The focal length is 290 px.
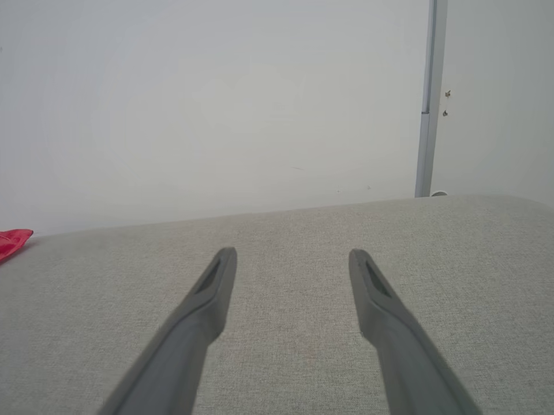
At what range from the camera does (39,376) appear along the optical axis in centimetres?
25.6

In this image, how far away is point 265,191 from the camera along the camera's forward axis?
0.622 metres

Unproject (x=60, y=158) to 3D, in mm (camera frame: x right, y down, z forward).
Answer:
(-461, -104, 614)

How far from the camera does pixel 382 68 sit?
500mm

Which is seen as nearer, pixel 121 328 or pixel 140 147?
pixel 121 328

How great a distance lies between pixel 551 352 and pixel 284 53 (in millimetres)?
520

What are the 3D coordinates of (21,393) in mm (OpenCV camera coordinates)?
(-223, 162, 244)

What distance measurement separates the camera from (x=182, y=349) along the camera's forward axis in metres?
0.071

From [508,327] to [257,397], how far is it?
0.205m

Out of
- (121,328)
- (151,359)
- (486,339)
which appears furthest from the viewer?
(121,328)

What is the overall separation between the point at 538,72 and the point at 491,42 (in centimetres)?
12.0

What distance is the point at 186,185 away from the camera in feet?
2.054

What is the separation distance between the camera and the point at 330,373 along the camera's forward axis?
0.702 feet

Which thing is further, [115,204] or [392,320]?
[115,204]

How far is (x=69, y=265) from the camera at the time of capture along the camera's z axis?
416mm

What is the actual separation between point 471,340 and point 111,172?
67.3 cm

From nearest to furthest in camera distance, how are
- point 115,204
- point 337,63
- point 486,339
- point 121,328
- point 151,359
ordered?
point 151,359, point 486,339, point 121,328, point 337,63, point 115,204

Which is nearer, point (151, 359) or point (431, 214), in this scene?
point (151, 359)

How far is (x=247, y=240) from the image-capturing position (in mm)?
389

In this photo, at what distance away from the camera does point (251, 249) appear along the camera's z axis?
1.199ft

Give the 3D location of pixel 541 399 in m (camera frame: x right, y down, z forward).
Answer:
(0.175, 0.128, 0.174)

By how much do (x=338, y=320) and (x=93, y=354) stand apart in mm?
227

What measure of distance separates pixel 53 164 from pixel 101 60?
261mm
